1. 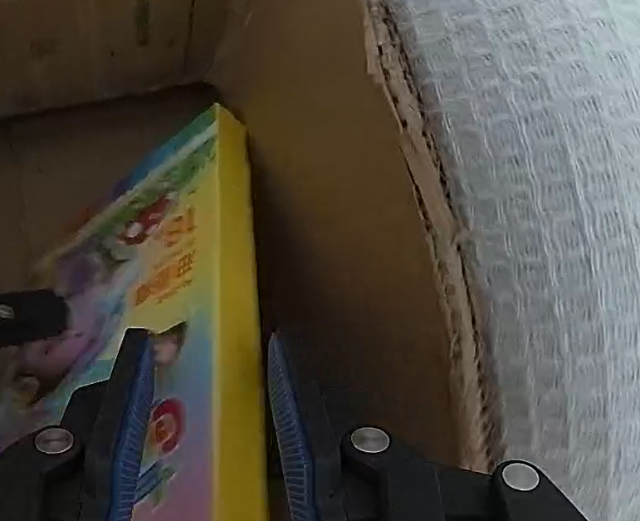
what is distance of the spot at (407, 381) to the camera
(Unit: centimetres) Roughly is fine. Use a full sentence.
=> The spot at (407, 381) lies at roughly 14 cm from the camera.
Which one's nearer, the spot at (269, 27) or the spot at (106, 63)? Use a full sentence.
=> Of the spot at (106, 63) and the spot at (269, 27), the one nearer the lens is the spot at (269, 27).
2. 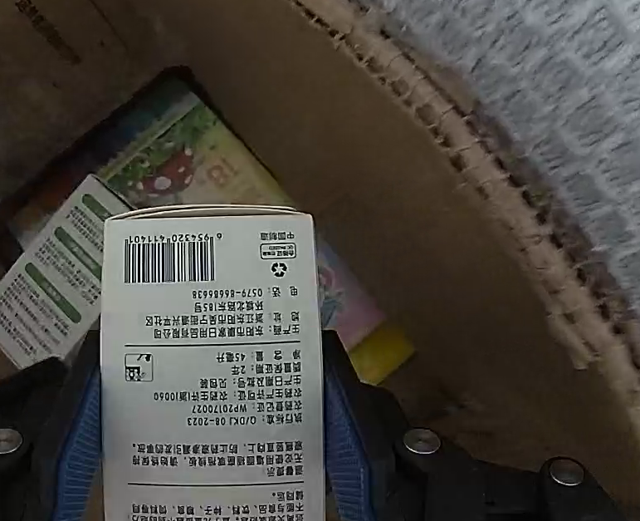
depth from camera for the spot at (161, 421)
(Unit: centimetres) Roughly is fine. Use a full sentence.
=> The spot at (161, 421) has a depth from the camera of 10 cm.
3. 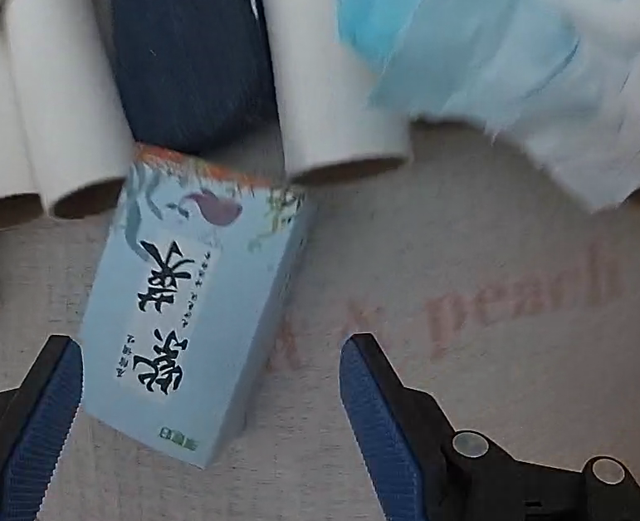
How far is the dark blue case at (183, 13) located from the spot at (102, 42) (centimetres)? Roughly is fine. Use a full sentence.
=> The vector from the dark blue case at (183, 13) to the spot at (102, 42) has a length of 5 cm.
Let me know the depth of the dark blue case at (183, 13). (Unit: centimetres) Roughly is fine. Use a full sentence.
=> In this image, the depth of the dark blue case at (183, 13) is roughly 17 cm.
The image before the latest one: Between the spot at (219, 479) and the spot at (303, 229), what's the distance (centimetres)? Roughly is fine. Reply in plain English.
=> Straight-line distance, the spot at (219, 479) to the spot at (303, 229): 6 cm.
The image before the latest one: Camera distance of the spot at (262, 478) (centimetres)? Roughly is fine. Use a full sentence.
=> From the lens, the spot at (262, 478) is about 10 cm away.
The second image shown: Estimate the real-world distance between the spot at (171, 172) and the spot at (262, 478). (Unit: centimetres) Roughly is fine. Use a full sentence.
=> A straight line from the spot at (171, 172) to the spot at (262, 478) would be 20 cm long.
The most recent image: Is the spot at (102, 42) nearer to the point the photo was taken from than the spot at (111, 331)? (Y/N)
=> N
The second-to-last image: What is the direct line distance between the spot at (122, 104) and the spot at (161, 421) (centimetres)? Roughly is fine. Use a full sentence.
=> In the real scene, the spot at (122, 104) and the spot at (161, 421) are separated by 21 cm, point to point.
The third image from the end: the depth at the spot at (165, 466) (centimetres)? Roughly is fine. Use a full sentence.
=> The spot at (165, 466) lies at roughly 11 cm from the camera.
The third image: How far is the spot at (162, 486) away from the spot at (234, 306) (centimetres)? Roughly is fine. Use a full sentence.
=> The estimated distance from the spot at (234, 306) to the spot at (162, 486) is 10 cm.
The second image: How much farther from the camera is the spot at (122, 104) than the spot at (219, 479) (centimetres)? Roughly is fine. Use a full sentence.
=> Behind the spot at (219, 479), at a greater camera distance, sits the spot at (122, 104), by 15 cm.
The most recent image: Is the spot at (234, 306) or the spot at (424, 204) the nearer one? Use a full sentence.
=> The nearer to the camera, of the spot at (234, 306) and the spot at (424, 204), is the spot at (234, 306).
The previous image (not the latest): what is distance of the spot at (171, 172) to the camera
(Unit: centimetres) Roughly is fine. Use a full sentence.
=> Along the camera's viewing axis, the spot at (171, 172) is 26 cm out.
